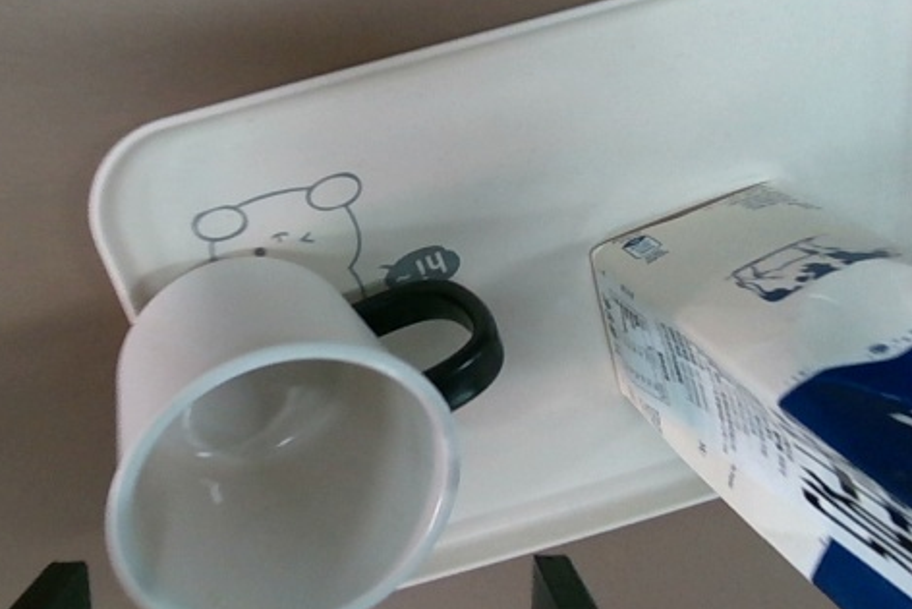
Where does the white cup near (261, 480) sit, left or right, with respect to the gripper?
Left.
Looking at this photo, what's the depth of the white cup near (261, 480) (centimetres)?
27.3 centimeters.
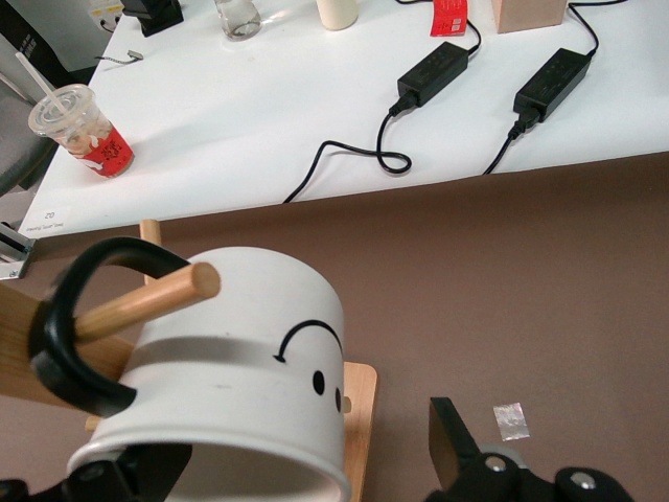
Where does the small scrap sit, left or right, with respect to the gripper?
Right.
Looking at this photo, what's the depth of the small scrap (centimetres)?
36.5 centimeters.
